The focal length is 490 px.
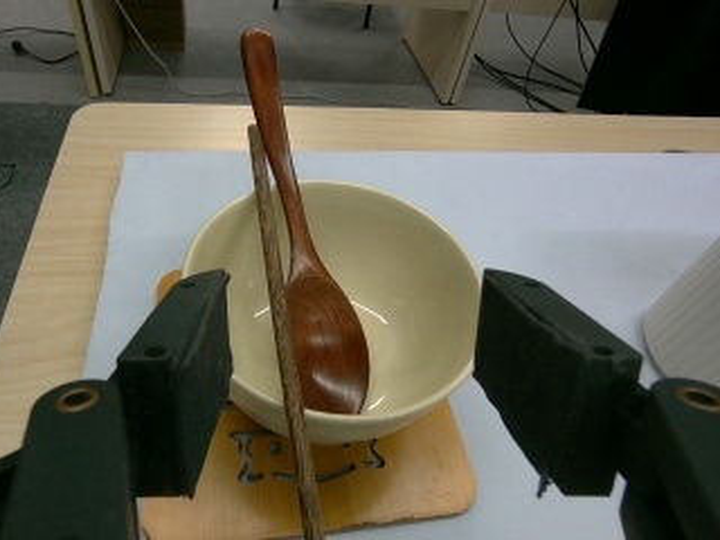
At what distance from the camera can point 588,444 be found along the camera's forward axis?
0.074m

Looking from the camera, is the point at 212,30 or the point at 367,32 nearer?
the point at 212,30

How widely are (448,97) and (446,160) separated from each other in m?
1.544

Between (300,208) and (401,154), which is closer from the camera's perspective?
(300,208)

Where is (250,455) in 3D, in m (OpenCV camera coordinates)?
(-0.047, 0.080, 0.206)

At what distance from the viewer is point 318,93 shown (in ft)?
5.697

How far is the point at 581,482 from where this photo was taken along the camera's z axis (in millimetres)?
76

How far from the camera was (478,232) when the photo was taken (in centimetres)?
33.5

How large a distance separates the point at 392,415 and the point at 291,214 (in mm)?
101

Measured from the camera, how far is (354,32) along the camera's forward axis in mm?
2123

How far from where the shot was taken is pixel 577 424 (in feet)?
0.239

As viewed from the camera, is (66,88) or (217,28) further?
(217,28)

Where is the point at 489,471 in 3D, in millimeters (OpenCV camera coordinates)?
(58, 91, 227)

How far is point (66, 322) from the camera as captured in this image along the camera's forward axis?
0.832 feet

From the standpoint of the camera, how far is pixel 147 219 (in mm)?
290

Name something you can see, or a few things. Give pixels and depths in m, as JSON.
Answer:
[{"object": "chopstick", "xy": [275, 295], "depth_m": 0.173}, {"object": "cream bowl", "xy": [401, 271], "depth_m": 0.242}, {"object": "wooden coaster", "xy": [401, 482], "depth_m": 0.210}, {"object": "spoon", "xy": [304, 271], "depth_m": 0.218}]

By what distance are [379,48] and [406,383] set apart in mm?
2086

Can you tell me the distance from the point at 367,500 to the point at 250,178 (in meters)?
0.220
